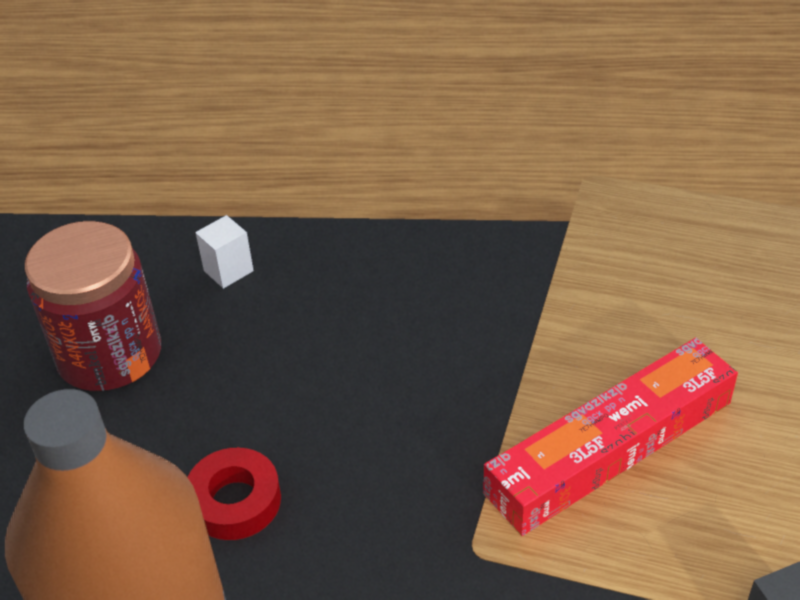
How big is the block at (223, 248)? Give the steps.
Real size: about 5.1 cm
Endpoints: (210, 224), (240, 277)
Size in the image = sqrt((240 - 210)^2 + (277 - 224)^2) = 61 px
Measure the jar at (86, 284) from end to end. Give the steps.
Real size: about 12.7 cm
Endpoints: (65, 225), (123, 385)
Size in the image = sqrt((123 - 65)^2 + (385 - 225)^2) = 170 px
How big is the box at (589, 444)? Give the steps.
Real size: about 19.9 cm
Endpoints: (494, 505), (723, 360)
Size in the image = sqrt((723 - 494)^2 + (505 - 360)^2) = 271 px
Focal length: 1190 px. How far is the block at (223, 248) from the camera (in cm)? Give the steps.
Distance from the camera = focal length * real size / size in the image = 1190 * 5.1 / 61 = 99.5 cm
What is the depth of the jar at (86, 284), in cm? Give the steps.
Distance from the camera = focal length * real size / size in the image = 1190 * 12.7 / 170 = 88.9 cm
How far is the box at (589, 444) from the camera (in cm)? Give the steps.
Distance from the camera = focal length * real size / size in the image = 1190 * 19.9 / 271 = 87.4 cm
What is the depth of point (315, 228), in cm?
102.5
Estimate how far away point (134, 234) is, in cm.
102.9
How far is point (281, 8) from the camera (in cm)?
280.2
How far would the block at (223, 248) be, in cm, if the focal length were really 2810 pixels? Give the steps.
Distance from the camera = focal length * real size / size in the image = 2810 * 5.1 / 61 = 234.9 cm
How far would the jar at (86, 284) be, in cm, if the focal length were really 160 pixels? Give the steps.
Distance from the camera = focal length * real size / size in the image = 160 * 12.7 / 170 = 12.0 cm
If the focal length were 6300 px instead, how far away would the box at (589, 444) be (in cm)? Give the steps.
Distance from the camera = focal length * real size / size in the image = 6300 * 19.9 / 271 = 462.6 cm
